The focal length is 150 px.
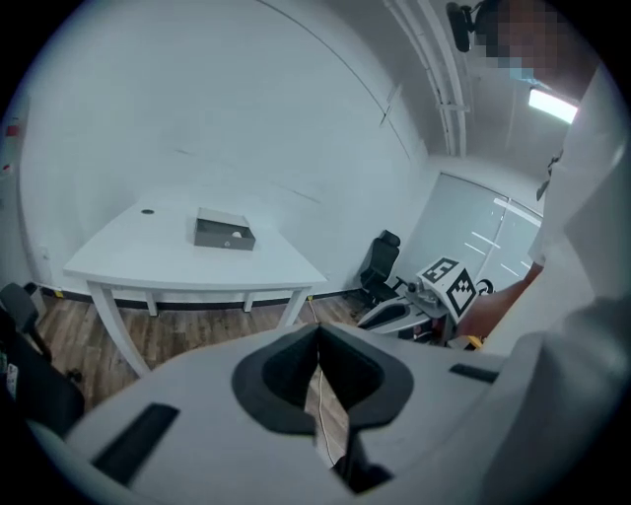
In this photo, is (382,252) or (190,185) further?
(382,252)

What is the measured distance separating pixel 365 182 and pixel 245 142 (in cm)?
101.7

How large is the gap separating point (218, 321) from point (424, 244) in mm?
2446

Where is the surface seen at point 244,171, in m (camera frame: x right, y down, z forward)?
(-0.390, -0.432, 0.702)

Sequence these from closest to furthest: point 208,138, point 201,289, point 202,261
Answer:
point 201,289
point 202,261
point 208,138

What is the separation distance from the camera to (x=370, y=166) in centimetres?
117.8

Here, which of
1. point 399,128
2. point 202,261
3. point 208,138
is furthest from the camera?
point 399,128

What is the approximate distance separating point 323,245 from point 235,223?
838 mm

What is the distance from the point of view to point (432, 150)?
166.8 cm

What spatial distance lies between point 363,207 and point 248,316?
140.5cm

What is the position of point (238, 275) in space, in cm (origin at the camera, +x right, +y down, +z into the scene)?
(-22.9, 7.3, 40.4)

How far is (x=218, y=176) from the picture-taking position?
2.095 ft

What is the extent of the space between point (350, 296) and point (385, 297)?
1.930 feet

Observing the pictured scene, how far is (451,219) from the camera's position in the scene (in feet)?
5.087

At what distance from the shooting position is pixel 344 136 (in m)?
0.912

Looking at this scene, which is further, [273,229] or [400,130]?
[400,130]

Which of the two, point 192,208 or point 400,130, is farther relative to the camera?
point 400,130

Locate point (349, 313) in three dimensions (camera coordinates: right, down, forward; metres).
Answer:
(0.411, 0.774, 1.743)

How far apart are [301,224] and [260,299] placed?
0.721 metres

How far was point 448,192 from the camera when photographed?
157.8cm

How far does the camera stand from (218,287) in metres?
0.338

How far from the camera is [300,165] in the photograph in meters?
0.861

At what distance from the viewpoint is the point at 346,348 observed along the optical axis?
0.250 ft
